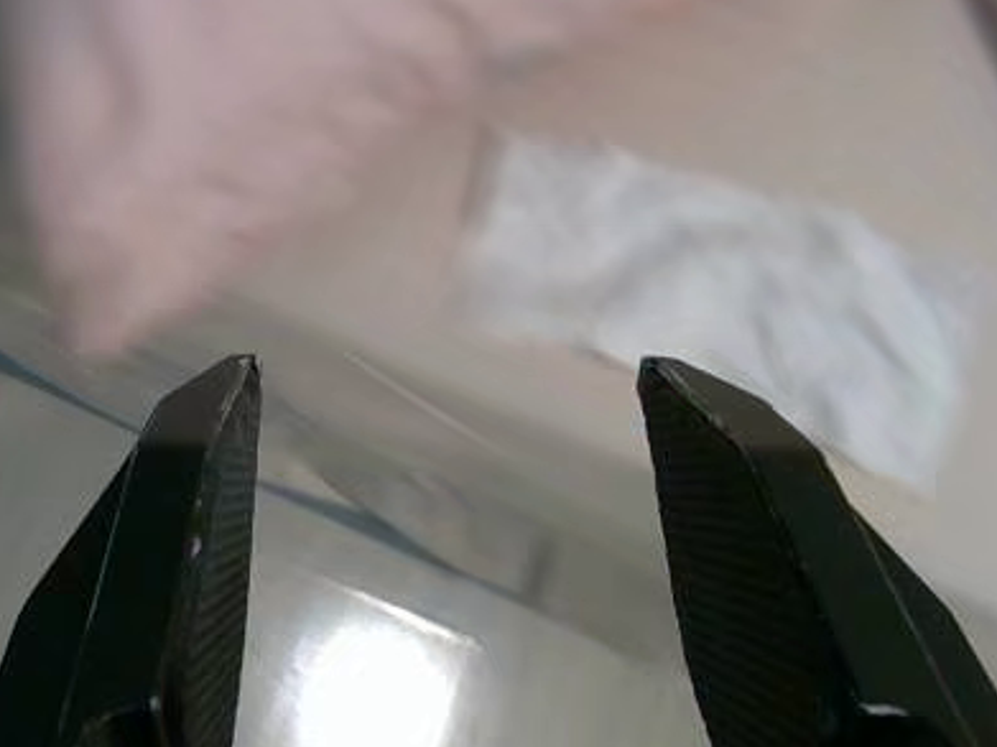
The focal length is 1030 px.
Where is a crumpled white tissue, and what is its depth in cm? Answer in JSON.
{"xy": [710, 291], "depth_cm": 39.2}
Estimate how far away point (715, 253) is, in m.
0.397
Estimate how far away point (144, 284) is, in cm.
32.0
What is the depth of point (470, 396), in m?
0.391
